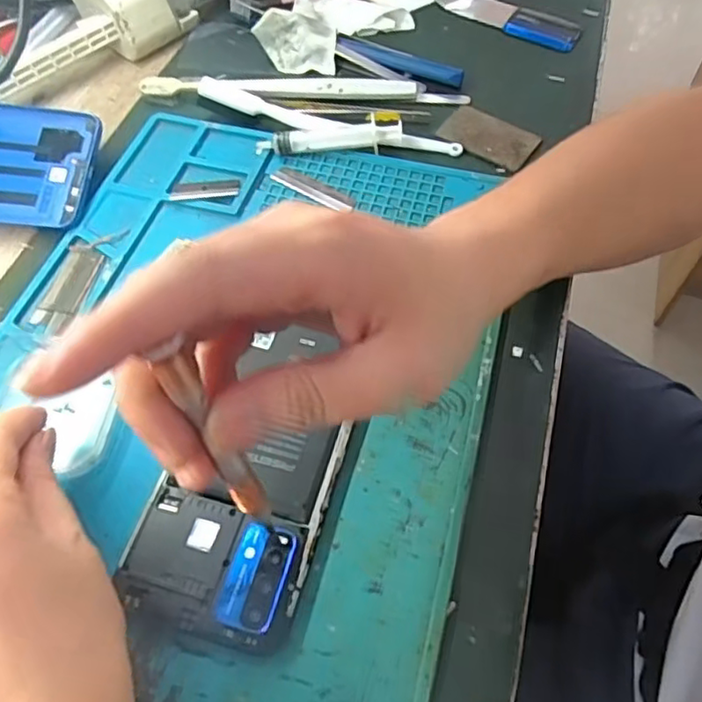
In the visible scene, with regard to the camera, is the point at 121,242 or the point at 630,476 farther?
the point at 630,476

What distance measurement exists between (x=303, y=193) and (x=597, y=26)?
0.863 feet

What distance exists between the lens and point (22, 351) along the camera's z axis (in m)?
0.318

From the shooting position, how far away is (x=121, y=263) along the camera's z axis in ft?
1.120

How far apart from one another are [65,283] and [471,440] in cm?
23.1

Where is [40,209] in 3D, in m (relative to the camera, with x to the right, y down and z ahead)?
(-0.178, -0.084, 0.357)

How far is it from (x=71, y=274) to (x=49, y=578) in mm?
192

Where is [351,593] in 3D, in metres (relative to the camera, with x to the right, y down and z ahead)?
(0.001, 0.095, 0.261)

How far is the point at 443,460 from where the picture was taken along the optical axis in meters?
0.283

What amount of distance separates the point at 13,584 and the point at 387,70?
0.358 meters

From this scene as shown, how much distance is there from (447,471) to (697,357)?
41.93 inches

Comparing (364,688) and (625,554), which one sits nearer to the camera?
(364,688)

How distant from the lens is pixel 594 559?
0.448m

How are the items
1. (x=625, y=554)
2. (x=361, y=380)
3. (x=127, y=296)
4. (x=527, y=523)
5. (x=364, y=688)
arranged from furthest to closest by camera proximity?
1. (x=625, y=554)
2. (x=527, y=523)
3. (x=364, y=688)
4. (x=361, y=380)
5. (x=127, y=296)

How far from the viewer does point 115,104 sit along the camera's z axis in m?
0.417

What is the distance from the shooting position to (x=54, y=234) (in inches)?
13.99

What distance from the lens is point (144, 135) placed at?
1.277ft

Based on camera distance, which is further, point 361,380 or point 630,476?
point 630,476

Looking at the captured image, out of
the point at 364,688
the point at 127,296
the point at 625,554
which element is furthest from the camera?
the point at 625,554

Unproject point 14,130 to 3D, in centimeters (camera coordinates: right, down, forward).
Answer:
(-20.2, -13.5, 36.8)

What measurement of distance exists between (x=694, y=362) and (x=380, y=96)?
1012 millimetres

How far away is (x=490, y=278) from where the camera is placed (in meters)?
0.223

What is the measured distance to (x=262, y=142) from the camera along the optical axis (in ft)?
1.227
